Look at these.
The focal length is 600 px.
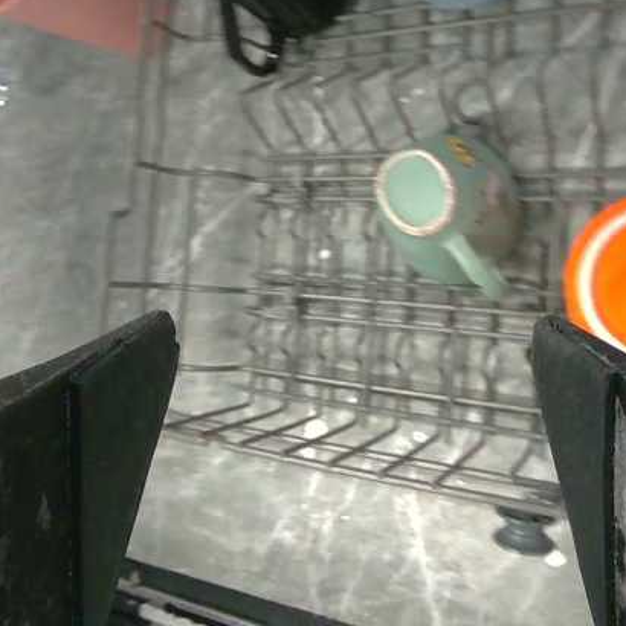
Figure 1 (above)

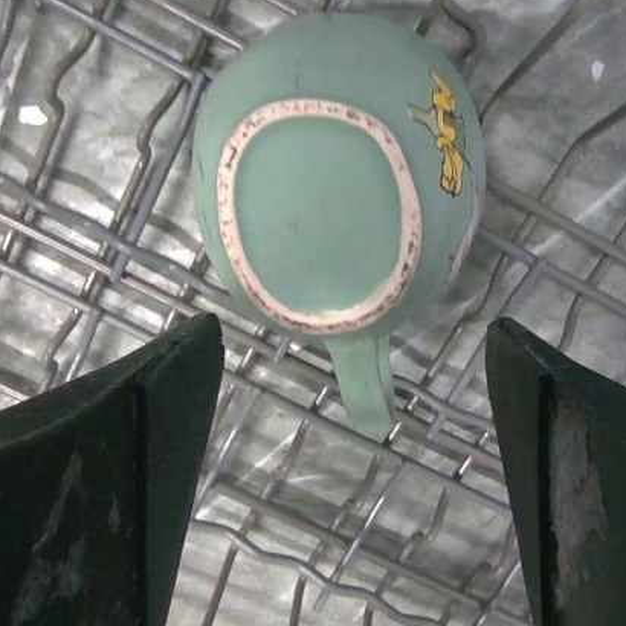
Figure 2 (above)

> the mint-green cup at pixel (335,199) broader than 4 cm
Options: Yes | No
Yes
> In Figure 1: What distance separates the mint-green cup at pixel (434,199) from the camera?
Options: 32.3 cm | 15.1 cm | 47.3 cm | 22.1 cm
32.3 cm
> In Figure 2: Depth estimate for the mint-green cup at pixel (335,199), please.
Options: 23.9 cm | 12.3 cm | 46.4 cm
12.3 cm
